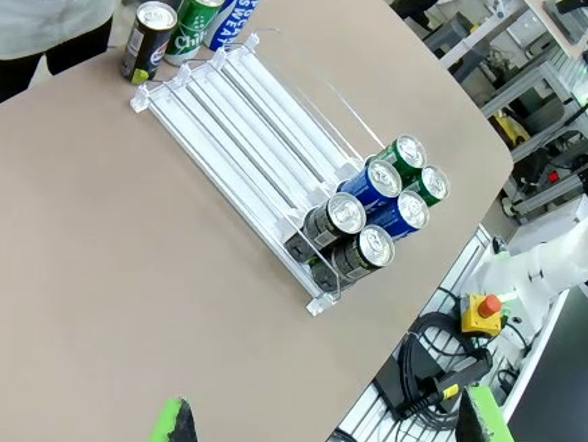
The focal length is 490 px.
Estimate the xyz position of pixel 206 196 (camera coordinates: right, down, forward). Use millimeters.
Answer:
(-114, -32, 625)

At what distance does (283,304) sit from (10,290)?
336mm

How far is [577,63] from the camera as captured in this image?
2254 millimetres

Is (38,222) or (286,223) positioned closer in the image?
(38,222)

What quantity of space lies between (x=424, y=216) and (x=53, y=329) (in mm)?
460

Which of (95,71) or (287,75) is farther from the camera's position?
(287,75)

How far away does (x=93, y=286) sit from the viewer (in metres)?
0.509

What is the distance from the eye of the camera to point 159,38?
0.573 m

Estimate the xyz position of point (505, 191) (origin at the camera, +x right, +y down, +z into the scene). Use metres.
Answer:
(1.223, -0.189, 2.642)

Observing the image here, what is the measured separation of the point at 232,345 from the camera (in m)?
0.563

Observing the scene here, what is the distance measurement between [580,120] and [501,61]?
1.327 meters

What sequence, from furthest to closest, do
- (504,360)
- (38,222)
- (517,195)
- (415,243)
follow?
(517,195) > (504,360) > (415,243) > (38,222)

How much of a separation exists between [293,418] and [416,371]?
380 millimetres

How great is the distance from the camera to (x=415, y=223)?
590mm

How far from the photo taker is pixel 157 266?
55.6 cm

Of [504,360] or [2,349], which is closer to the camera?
[2,349]

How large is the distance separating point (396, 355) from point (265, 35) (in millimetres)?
615

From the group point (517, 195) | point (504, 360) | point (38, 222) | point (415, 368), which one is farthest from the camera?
point (517, 195)

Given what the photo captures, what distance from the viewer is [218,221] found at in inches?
24.40

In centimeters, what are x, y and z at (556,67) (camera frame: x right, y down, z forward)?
(126.6, -76.9, 205.2)

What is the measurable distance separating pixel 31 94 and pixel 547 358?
1.119 metres

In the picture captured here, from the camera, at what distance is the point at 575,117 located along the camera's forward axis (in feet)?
6.537

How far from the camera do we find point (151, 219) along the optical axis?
575 millimetres
